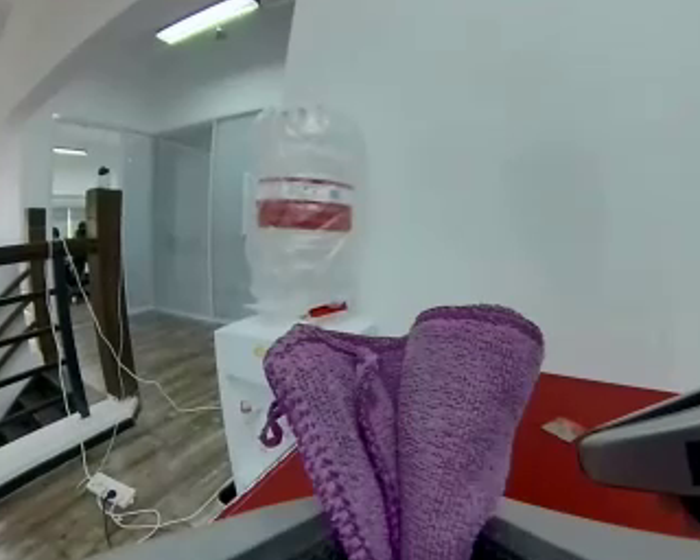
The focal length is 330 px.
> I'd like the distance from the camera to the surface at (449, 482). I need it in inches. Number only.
2.7
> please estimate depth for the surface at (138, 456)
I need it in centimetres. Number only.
143.6
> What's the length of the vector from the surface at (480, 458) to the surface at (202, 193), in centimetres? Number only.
402.0
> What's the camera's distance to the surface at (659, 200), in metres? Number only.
0.592
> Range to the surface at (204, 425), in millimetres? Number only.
1760
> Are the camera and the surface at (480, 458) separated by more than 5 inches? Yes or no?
No
